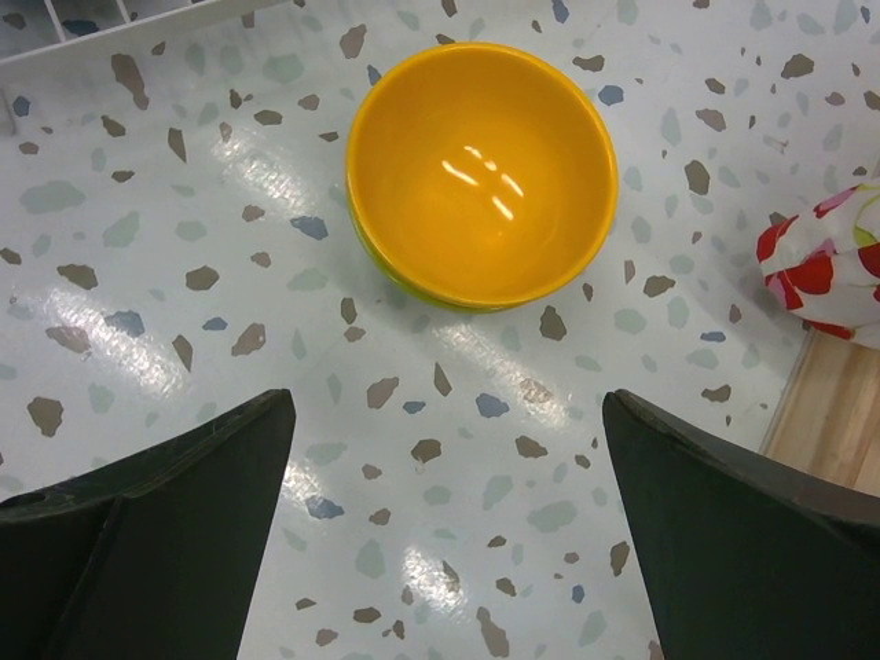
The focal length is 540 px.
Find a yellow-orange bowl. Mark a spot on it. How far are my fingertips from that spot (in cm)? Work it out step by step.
Where the fingertips would meet: at (445, 403), depth ≈ 14.9 cm
Yellow-orange bowl: at (481, 168), depth ≈ 26.1 cm
Forward = object depth - fingertip depth = 26.1 - 14.9 = 11.2 cm
Right of the fingertips ≈ 1.6 cm
Down from the fingertips ≈ -10.0 cm
Total distance = √(forward² + right² + down²) = √(11.2² + 1.6² + (-10.0)²) = 15.1 cm
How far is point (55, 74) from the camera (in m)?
0.26
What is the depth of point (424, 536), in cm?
28.6
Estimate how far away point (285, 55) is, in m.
0.28
